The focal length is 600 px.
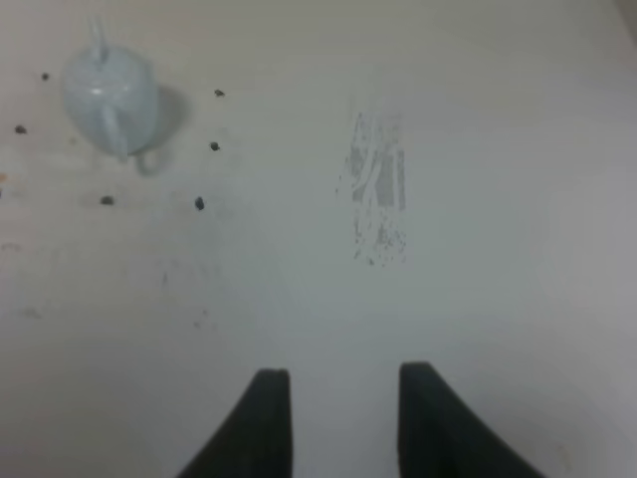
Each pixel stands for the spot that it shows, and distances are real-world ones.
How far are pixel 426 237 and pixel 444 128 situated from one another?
0.124 metres

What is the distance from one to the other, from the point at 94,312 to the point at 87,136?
0.151 metres

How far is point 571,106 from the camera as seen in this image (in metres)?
0.553

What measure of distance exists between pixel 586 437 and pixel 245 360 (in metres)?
0.302

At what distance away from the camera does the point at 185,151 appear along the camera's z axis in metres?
0.505

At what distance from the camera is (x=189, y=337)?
401 mm

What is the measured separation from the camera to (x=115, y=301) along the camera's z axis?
0.416 meters

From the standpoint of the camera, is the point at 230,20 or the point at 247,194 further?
the point at 230,20

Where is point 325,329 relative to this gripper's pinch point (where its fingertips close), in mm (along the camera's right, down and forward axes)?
(2, 28, 287)

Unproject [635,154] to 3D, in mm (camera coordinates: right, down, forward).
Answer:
(272, -75, 516)

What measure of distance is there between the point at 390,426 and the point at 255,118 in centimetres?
29.5

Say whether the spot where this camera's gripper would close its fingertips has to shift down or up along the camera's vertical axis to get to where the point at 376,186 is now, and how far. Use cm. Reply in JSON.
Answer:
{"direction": "up", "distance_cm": 7.7}

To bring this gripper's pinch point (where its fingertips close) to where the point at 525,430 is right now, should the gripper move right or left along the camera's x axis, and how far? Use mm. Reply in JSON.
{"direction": "right", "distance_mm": 122}

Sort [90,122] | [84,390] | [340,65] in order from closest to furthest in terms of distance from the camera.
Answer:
[84,390], [90,122], [340,65]

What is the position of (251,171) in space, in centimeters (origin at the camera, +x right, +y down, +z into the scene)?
(-5.4, -5.9, 49.4)

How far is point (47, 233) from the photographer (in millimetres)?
449

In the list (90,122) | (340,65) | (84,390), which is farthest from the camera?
(340,65)

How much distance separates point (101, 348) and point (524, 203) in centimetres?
33.3

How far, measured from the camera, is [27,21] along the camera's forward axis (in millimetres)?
610

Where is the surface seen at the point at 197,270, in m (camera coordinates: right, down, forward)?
(-0.086, 0.020, 0.433)

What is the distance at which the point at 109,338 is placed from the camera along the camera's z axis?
1.308 ft

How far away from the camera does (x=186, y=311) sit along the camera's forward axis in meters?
0.413

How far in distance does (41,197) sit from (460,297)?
1.070ft

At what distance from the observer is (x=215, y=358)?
1.285 feet

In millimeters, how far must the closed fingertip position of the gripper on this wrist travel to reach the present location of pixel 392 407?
268

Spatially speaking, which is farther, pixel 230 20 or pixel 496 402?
pixel 230 20
